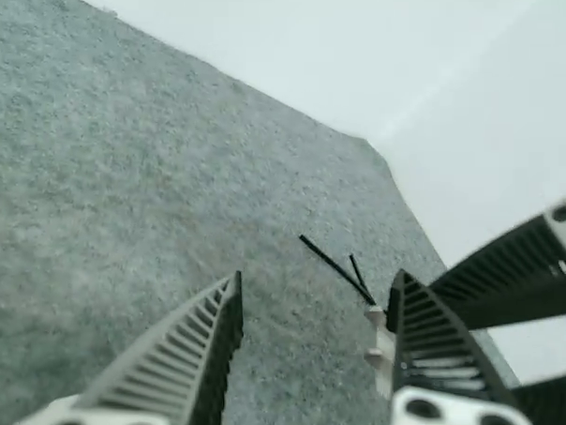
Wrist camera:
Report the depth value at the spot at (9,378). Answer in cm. 16.8
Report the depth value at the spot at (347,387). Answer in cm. 30.1
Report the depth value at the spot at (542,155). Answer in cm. 55.2
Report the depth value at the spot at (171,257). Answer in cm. 25.6
